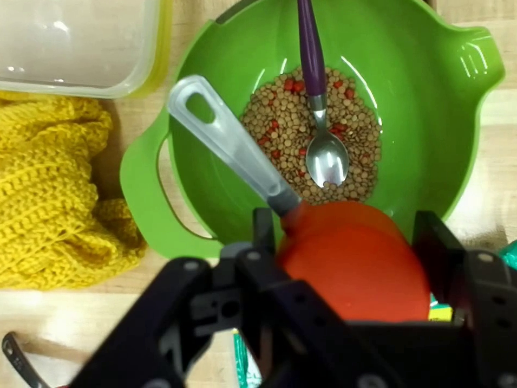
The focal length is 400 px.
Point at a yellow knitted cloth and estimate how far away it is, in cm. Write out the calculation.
Location: (31, 199)
Endpoints: (20, 94), (53, 289)
Size in the image = sqrt((53 - 20)^2 + (289 - 94)^2) = 198 px
True size ≈ 14.7 cm
Depth = focal length * true size / size in the image = 400 * 14.7 / 198 = 29.7 cm
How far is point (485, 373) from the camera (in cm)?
7.1
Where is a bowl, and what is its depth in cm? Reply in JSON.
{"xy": [425, 107], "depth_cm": 27.8}
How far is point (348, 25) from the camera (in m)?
0.274
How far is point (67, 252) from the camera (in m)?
0.283
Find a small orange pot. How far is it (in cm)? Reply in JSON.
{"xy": [355, 269], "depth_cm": 13.9}
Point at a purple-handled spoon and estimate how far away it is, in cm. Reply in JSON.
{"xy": [312, 52], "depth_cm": 25.2}
